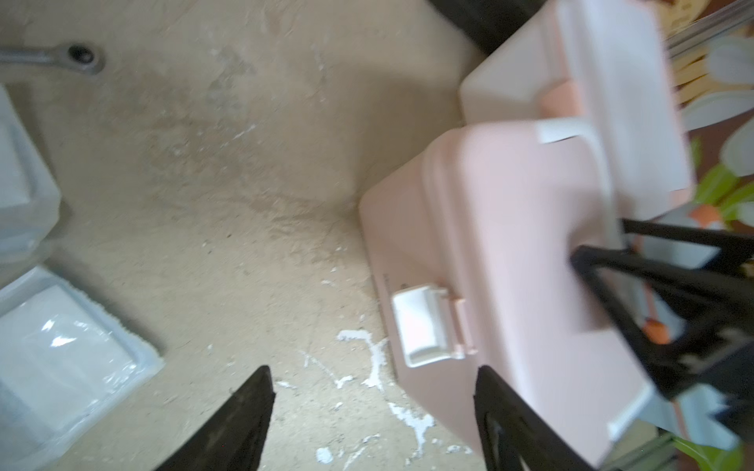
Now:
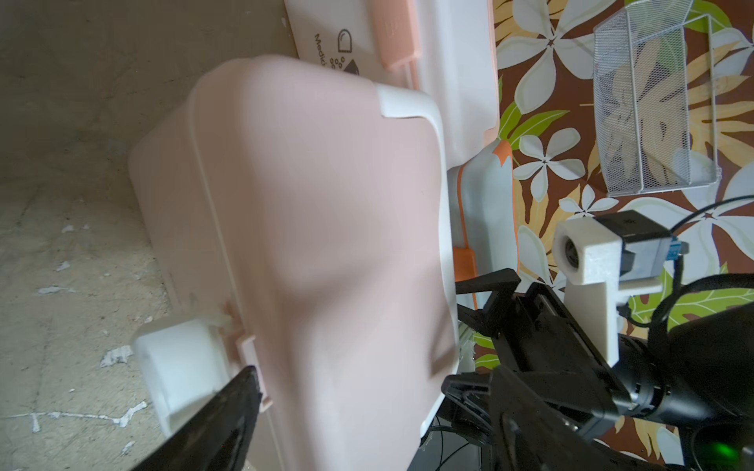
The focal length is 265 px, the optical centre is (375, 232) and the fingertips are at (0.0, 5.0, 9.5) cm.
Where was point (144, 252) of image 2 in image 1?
[366, 270]
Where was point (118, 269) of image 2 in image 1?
[354, 277]
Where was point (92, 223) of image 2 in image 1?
[348, 247]
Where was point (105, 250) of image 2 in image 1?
[350, 264]
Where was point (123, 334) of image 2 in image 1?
[349, 321]
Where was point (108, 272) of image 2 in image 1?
[349, 278]
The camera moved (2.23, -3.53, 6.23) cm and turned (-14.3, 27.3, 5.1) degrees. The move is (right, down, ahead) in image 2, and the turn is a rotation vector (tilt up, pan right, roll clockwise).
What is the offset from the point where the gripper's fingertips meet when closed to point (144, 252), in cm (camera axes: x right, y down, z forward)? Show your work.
Same point in image 1: (366, 270)
Lens distortion: small
Corrected for the turn = (366, 270) rotated by (14.3, -27.3, -5.1) degrees = (227, 210)
Parallax in x = 227 - 144 = 83 px
Pixels from centre = 227 - 375 = -148 px
Depth = (focal length · move right - pixels from centre · move ahead) / parallax = (265 · 2.23 - (-148) · 6.23) / 83 = (590.95 - (-922.04)) / 83 = 1512.99 / 83 = 18.2 cm
Right of the camera = (x - centre x) · depth / focal length = (144 - 375) · 18.2 / 265 = -15.9 cm
Down from the camera = (y - centre y) · depth / focal length = (252 - 232) · 18.2 / 265 = 1.4 cm
From the fingertips = (right, down, depth) - fingertips = (-15.9, 1.4, 18.2) - (0.0, 5.0, 9.5) = (-15.9, -3.6, 8.7) cm
If I closed now, would that point be between the fingertips? no
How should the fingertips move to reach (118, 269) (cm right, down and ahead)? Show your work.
Same point in image 1: (354, 277)
Lens distortion: small
Corrected for the turn = (354, 277) rotated by (14.3, -27.3, -5.1) degrees = (213, 219)
Parallax in x = 213 - 118 = 95 px
Pixels from centre = 213 - 375 = -162 px
Depth = (focal length · move right - pixels from centre · move ahead) / parallax = (265 · 2.23 - (-162) · 6.23) / 95 = (590.95 - (-1009.26)) / 95 = 1600.21 / 95 = 16.8 cm
Right of the camera ≈ -16.4 cm
Down from the camera ≈ 2.2 cm
From the fingertips = (right, down, depth) - fingertips = (-16.4, 2.2, 16.8) - (0.0, 5.0, 9.5) = (-16.4, -2.8, 7.3) cm
If I closed now, would that point be between the fingertips? no
